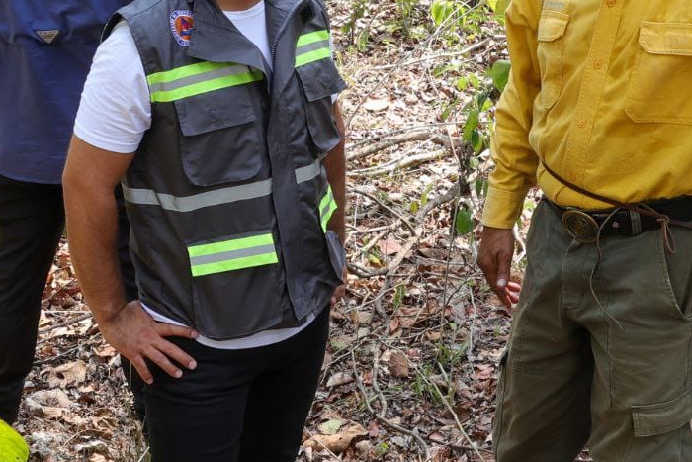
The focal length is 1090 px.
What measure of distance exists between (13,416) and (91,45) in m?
1.32

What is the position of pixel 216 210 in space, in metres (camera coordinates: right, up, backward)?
(-0.30, 0.05, -2.52)

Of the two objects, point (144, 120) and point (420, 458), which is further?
point (420, 458)

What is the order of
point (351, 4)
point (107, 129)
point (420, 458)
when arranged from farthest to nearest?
point (351, 4) > point (420, 458) > point (107, 129)

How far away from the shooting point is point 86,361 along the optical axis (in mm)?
4358

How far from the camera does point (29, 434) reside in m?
3.97

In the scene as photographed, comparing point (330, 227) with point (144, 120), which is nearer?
point (144, 120)

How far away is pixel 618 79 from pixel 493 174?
60 centimetres

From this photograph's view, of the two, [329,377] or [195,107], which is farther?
[329,377]

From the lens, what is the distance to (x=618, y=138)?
8.72 feet

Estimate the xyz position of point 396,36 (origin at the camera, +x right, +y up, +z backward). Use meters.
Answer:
(0.30, 1.13, -6.34)

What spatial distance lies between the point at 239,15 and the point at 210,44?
17 centimetres

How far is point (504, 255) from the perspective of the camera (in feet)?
10.3

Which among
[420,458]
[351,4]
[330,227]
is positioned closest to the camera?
[330,227]

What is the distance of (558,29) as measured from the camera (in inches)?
109

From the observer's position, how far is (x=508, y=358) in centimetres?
301

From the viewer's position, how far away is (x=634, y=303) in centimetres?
269

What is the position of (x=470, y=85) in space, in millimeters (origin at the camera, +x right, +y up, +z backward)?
(624, 734, -5529)

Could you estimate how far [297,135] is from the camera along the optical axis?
102 inches

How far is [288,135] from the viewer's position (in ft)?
8.47

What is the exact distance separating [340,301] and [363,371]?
43cm

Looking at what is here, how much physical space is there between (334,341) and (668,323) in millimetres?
1910

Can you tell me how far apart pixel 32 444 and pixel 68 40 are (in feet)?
4.86
